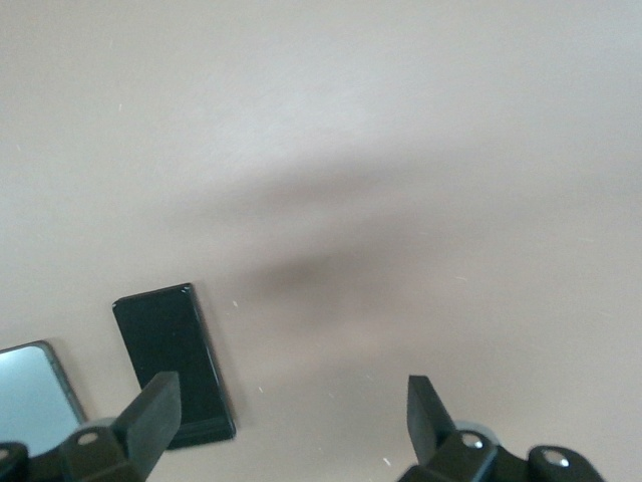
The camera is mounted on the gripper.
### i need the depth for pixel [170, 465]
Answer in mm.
389

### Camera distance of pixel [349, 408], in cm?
38.1

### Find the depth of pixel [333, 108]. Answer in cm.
31.9

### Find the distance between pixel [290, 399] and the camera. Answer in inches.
14.8

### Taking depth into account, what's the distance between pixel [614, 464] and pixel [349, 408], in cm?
29.2

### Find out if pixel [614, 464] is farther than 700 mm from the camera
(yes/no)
No.

